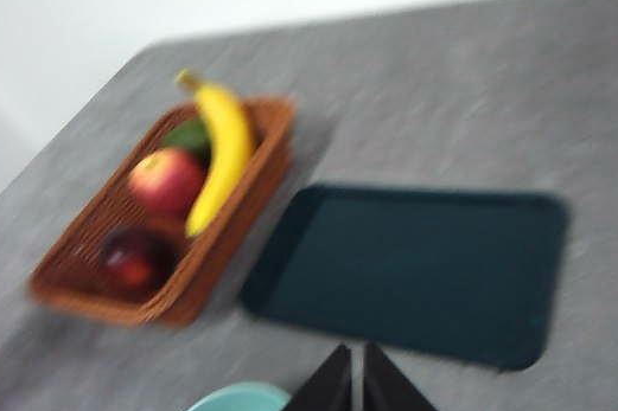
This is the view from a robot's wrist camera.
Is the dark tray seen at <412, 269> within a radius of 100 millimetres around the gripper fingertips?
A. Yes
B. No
B. No
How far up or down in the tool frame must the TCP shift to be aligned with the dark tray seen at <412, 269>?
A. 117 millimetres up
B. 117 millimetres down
B. 117 millimetres down
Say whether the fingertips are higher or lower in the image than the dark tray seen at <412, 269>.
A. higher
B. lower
B. lower
